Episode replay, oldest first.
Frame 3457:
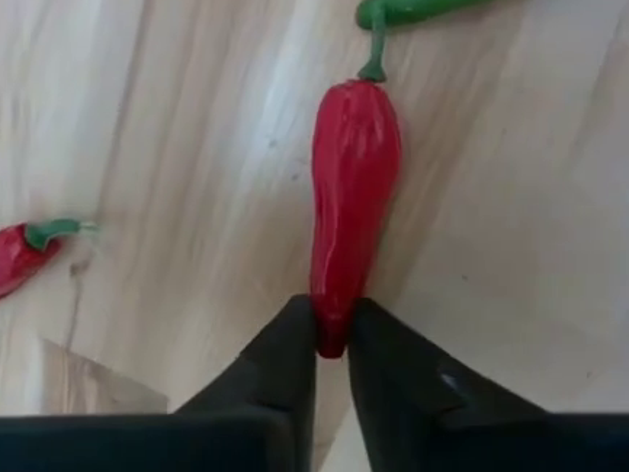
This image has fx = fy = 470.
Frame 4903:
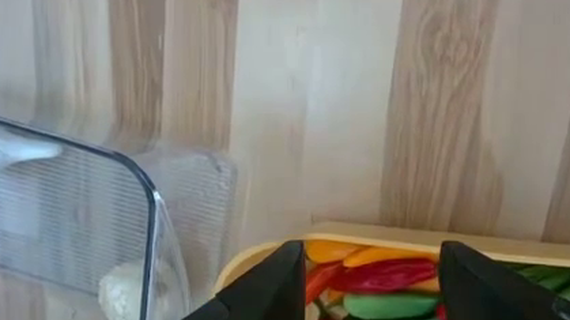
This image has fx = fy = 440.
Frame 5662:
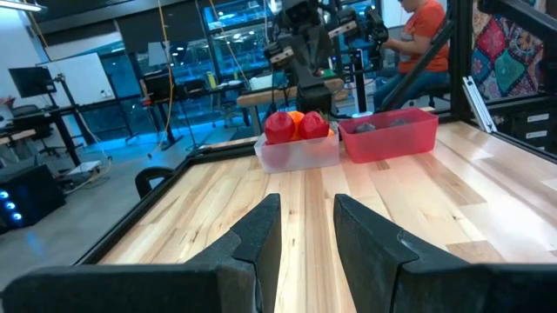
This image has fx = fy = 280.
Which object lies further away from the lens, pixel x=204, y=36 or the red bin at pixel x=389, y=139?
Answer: Pixel x=204, y=36
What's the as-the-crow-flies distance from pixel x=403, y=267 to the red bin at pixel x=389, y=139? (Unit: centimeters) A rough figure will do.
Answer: Approximately 54 centimeters
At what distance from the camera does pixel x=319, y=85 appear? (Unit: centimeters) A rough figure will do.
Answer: Approximately 71 centimeters
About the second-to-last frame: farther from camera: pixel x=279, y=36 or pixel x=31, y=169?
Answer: Pixel x=31, y=169
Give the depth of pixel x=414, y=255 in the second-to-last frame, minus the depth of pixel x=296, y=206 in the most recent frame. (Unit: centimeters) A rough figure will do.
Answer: -26 centimeters
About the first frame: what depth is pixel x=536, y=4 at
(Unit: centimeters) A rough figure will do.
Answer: Approximately 9 centimeters
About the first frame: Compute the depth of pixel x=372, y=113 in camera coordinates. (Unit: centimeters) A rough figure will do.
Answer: Approximately 9 centimeters
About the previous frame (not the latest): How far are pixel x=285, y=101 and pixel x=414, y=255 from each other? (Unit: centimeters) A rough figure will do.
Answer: Approximately 11 centimeters
